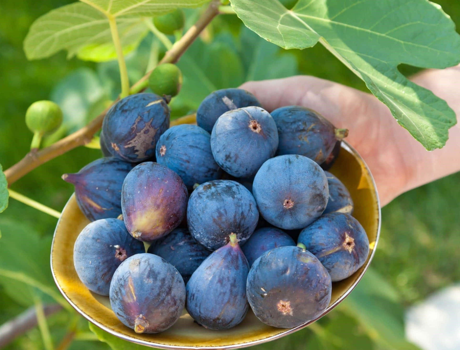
1. More than 21 mm wide: is that true of the blue-purple fig near column 220, row 288? True or false?
True
2. 47 mm: is the small green fig near column 43, row 119 wider than that? True or false?
False
3. How wide is the ripe purple fig near column 152, row 201, for grasping purposes?
41 mm
4. how long is the thing, the small green fig near column 43, row 119
38 mm
5. How much is the width of the leaf stalk near column 119, row 56?
5 mm
